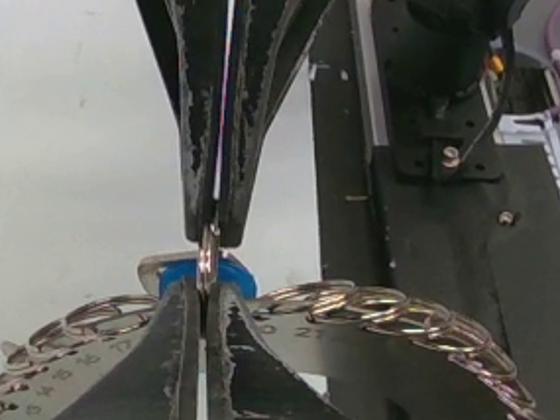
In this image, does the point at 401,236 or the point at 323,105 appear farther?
the point at 323,105

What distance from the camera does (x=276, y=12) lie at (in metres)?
0.149

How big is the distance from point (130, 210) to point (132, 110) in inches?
3.62

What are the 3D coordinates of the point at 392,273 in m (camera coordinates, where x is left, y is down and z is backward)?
(-0.066, 0.038, -0.470)

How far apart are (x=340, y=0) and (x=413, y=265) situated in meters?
0.279

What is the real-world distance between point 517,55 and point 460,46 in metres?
0.109

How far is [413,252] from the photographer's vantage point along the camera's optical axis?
1.572 ft

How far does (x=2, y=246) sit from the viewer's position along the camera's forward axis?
45.3 centimetres

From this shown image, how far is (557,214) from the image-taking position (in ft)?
1.668

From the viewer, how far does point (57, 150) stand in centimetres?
50.7

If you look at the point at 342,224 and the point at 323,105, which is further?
the point at 323,105

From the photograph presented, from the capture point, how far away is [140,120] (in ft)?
1.743

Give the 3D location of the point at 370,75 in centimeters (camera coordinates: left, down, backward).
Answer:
(-6.6, -10.0, -57.7)

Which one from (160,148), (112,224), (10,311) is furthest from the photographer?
(160,148)

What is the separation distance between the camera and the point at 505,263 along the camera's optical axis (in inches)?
18.87

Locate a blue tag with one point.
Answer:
(228, 269)

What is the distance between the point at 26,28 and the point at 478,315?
0.395 metres

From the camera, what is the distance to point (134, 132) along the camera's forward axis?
1.717 ft
